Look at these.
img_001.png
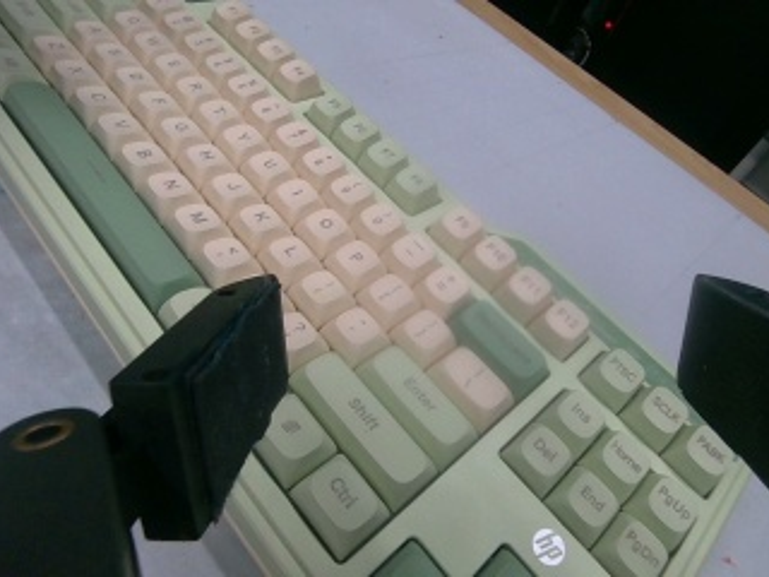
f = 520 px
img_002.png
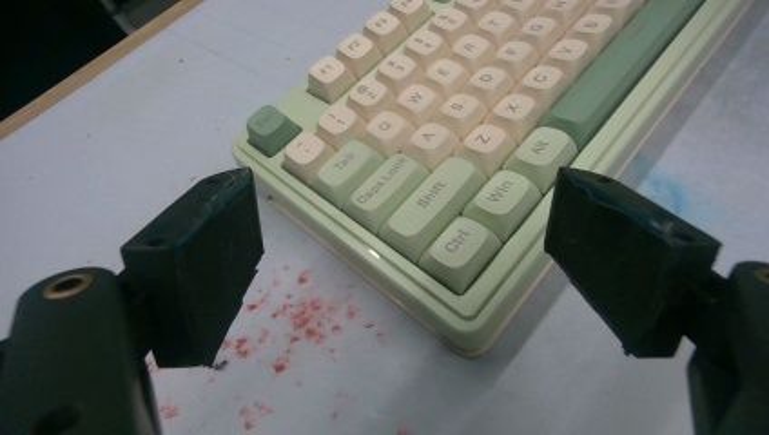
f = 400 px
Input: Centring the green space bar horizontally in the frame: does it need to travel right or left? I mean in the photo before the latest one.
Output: Right.
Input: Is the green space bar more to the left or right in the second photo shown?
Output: Right.
